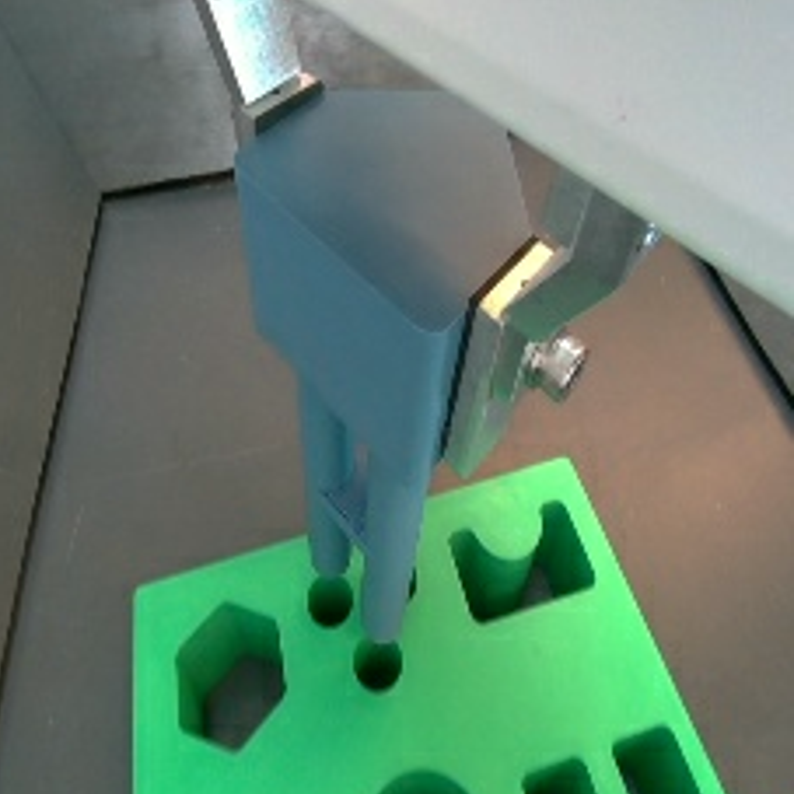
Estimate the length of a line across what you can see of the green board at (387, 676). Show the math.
Physical size ~ 23.5 cm
Endpoints: (134, 676), (666, 676)
Size in pixels = 666 - 134 = 532 px
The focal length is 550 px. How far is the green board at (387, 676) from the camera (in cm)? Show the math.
Distance = focal length * physical size / size in pixels = 550 * 23.5 / 532 = 24.3 cm
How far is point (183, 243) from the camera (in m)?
0.48
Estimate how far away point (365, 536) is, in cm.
18.7
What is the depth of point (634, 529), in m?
0.32
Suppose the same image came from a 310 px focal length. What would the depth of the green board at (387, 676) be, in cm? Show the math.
Distance = focal length * physical size / size in pixels = 310 * 23.5 / 532 = 13.7 cm
